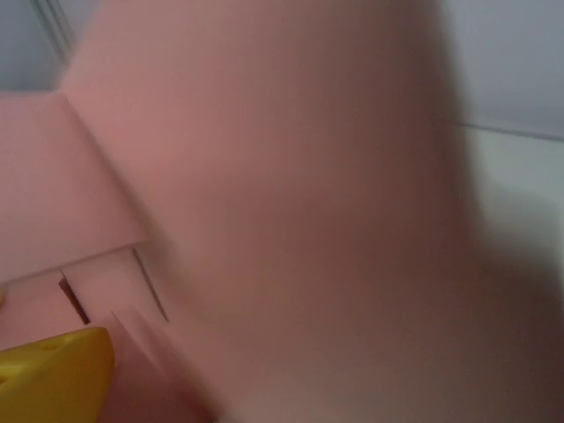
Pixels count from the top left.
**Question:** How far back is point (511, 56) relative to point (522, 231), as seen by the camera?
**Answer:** 0.096 m

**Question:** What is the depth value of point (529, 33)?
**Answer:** 0.392 m

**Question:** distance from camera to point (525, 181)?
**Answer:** 0.367 m

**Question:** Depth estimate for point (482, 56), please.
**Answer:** 0.427 m

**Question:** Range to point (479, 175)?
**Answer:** 0.379 m

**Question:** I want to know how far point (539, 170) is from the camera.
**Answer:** 0.377 m

